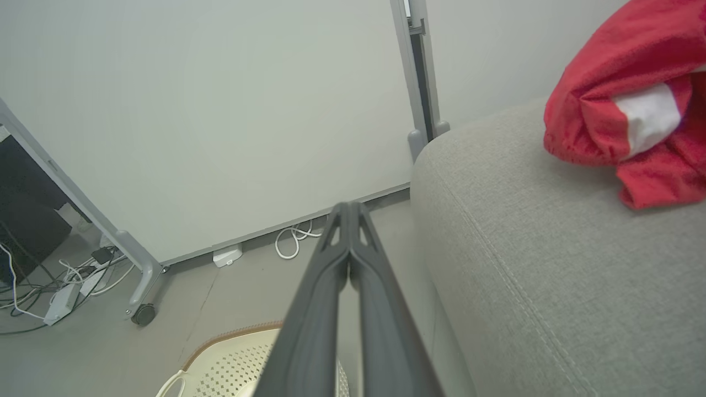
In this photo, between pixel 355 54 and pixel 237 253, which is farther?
pixel 237 253

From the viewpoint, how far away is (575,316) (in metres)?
0.18

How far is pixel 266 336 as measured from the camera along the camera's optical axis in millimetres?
496

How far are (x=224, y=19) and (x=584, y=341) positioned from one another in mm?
761

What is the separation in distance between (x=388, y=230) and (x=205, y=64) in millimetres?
641

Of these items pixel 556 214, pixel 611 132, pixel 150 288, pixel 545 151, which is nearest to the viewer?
pixel 611 132

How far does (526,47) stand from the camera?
2.163 feet

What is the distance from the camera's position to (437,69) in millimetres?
672

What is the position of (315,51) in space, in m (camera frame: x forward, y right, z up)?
(0.625, -0.083, 0.338)

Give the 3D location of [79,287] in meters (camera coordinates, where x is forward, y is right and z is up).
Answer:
(1.087, -1.149, -0.386)

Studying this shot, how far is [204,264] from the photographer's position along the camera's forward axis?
3.153 ft

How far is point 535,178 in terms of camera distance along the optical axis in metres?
0.28

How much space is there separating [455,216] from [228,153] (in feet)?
2.08

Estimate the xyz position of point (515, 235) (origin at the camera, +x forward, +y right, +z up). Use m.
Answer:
(0.247, 0.152, -0.036)

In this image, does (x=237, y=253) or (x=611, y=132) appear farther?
(x=237, y=253)

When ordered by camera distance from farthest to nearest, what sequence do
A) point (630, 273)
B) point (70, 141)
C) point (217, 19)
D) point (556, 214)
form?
1. point (70, 141)
2. point (217, 19)
3. point (556, 214)
4. point (630, 273)

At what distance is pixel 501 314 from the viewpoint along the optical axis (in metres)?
0.23

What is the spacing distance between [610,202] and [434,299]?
438mm

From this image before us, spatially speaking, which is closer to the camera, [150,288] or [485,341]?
[485,341]

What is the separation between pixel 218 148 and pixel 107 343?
70.8 cm

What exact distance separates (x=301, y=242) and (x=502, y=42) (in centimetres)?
79.6

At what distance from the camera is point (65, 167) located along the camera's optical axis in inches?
27.78

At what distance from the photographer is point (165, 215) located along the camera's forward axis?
2.689 feet
